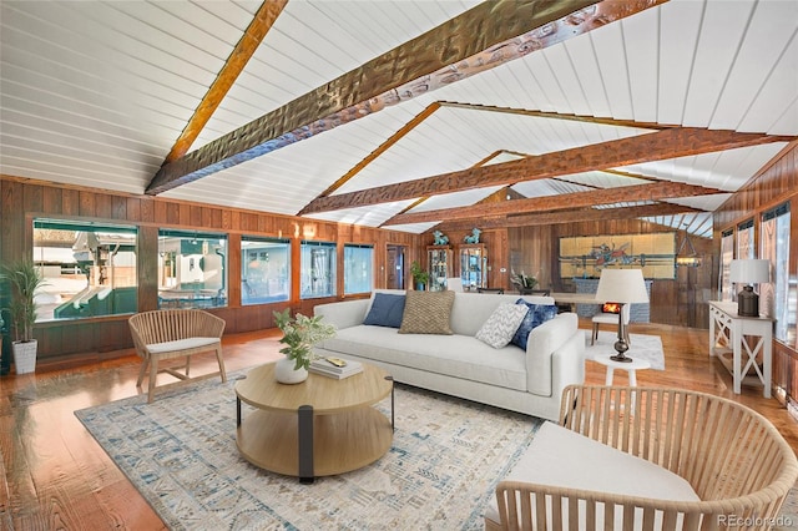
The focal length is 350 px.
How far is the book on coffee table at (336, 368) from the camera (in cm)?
246.1
